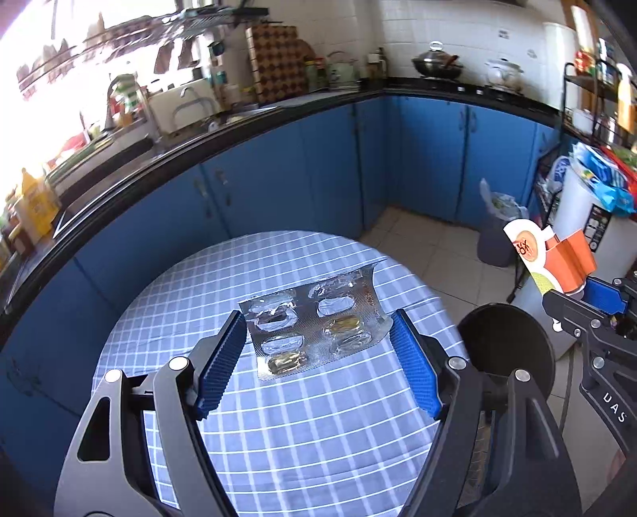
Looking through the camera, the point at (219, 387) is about 2.9 inches away.
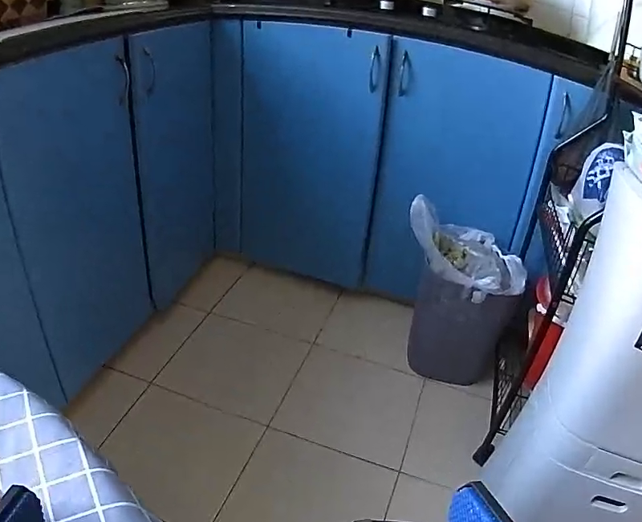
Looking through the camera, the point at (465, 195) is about 47.1 inches away.
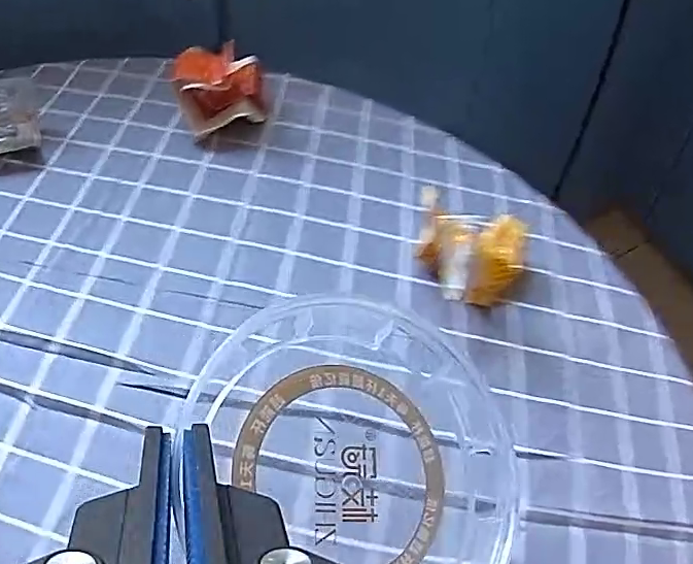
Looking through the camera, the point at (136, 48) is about 19.7 inches away.
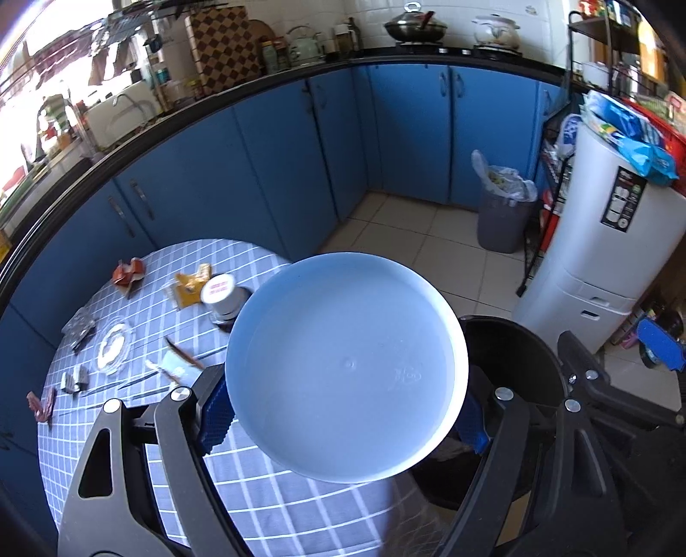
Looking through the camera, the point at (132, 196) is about 16.9 inches away.
